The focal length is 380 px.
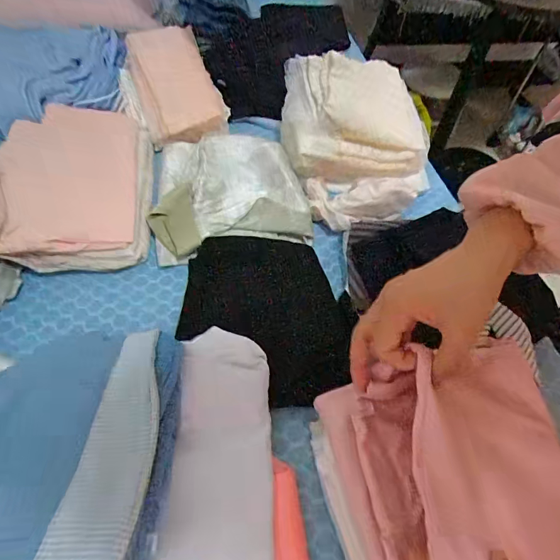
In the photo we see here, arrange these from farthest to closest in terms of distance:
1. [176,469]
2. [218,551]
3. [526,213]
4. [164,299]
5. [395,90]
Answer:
1. [395,90]
2. [164,299]
3. [176,469]
4. [218,551]
5. [526,213]

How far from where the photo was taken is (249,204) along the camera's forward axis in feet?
1.738

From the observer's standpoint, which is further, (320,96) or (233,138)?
(233,138)

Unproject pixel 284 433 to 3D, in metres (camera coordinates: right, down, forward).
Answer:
(0.004, 0.160, 0.396)

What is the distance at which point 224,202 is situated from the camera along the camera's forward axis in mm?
561

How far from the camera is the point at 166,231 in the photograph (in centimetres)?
51.5

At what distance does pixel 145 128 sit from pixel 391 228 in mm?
432

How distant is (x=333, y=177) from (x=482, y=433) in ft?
1.361

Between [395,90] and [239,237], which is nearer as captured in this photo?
[239,237]

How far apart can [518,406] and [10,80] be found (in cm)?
84.8

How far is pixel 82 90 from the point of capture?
64.9cm

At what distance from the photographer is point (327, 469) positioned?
35.2cm

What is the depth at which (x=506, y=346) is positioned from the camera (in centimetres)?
36.5

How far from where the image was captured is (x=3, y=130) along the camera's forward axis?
0.607m

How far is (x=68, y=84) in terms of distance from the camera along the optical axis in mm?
657

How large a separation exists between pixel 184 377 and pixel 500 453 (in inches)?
11.58

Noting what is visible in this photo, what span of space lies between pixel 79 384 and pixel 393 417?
31.9 centimetres

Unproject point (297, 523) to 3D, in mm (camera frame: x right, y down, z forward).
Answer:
(17, 226, 353)

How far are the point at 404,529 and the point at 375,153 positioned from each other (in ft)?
1.569

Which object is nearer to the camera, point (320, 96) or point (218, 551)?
point (218, 551)

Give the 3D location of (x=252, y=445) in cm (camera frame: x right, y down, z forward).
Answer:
(-2.7, 16.1, 36.8)

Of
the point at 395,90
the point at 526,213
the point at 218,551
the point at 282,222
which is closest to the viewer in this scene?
the point at 526,213

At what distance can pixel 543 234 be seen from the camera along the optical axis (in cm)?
25.7
